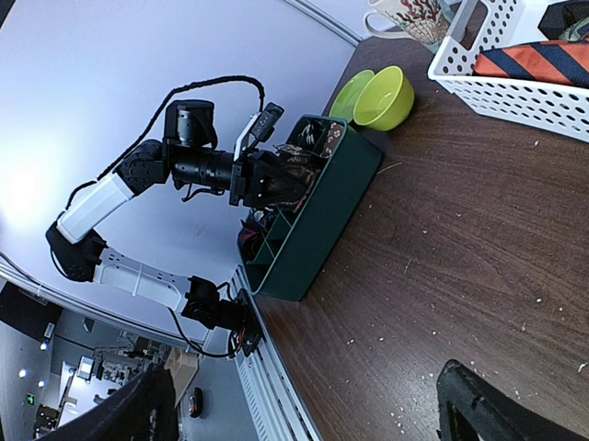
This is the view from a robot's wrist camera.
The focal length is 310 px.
20 cm forward along the gripper axis — would that still leave it short of the bowl seen at [391, 106]?
yes
Is the gap between the fingertips and the basket seen at [555, 107] smaller than 19 cm?
no
whats the distance to the dark green tray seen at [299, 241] from the gripper fingers
Give it in cm. Round it.
approximately 37 cm
The bowl seen at [391, 106] — left of the gripper or not?
no
